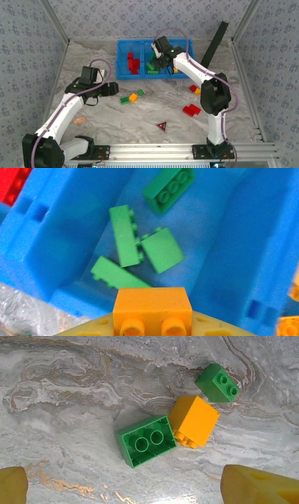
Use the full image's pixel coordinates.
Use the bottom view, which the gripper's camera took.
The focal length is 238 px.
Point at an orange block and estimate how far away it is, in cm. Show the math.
Position in the image: (195, 421)
Edges: (170, 410), (212, 431)
Apparent span = √((212 − 170)² + (431 − 410)²) = 47 px
Real span ≈ 4.4 cm
Depth = focal length × real span / apparent span = 238 × 4.4 / 47 = 22.3 cm
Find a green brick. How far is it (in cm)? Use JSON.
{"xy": [147, 440], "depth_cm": 21.4}
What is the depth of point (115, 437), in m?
0.23
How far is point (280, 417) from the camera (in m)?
0.29
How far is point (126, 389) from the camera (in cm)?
23.4
